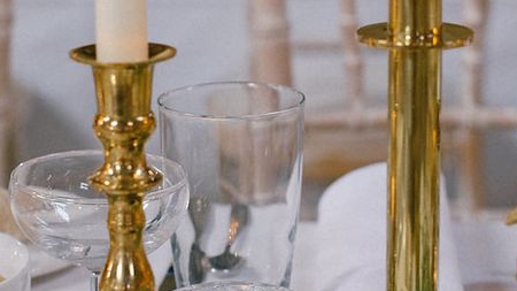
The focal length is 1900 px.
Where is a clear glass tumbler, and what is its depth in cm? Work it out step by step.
Pixel: (236, 178)
Edges: (231, 82), (240, 280)
Size in the image = sqrt((240 - 231)**2 + (280 - 82)**2) = 198 px
True size ~ 11.7 cm
Depth = focal length * true size / size in the image = 1900 * 11.7 / 198 = 112.3 cm
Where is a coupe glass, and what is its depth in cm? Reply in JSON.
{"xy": [85, 220], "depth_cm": 103.4}
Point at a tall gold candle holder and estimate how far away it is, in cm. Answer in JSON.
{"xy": [122, 267], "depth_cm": 89.9}
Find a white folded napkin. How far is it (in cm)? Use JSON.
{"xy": [365, 265], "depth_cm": 116.8}
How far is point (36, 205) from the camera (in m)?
1.033
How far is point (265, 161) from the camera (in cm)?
111.9
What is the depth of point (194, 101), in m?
1.133
